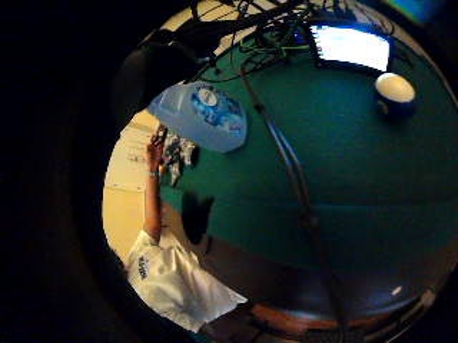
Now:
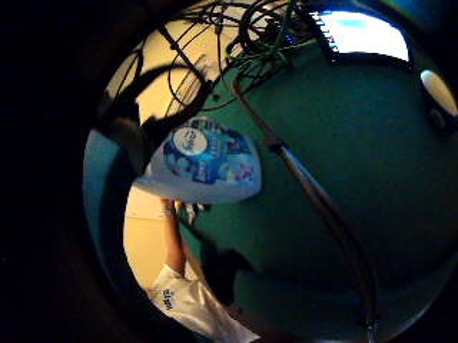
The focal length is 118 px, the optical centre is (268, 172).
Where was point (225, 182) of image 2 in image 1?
[223, 128]
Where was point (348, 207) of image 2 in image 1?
[304, 159]
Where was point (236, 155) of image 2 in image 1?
[233, 114]
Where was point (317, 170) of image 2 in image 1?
[287, 133]
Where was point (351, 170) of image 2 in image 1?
[310, 136]
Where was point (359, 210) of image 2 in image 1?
[312, 162]
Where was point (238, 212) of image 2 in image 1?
[222, 163]
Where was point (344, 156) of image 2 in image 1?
[307, 127]
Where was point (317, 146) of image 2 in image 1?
[290, 119]
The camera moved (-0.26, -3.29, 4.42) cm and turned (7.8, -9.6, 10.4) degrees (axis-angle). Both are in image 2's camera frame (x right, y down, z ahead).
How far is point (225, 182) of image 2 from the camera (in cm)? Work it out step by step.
In image 1: (223, 128)
Lens distortion: too large to triangulate
Depth: about 9.3 cm
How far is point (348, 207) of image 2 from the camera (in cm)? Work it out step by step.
In image 1: (304, 159)
Lens distortion: too large to triangulate
Depth: about 7.1 cm
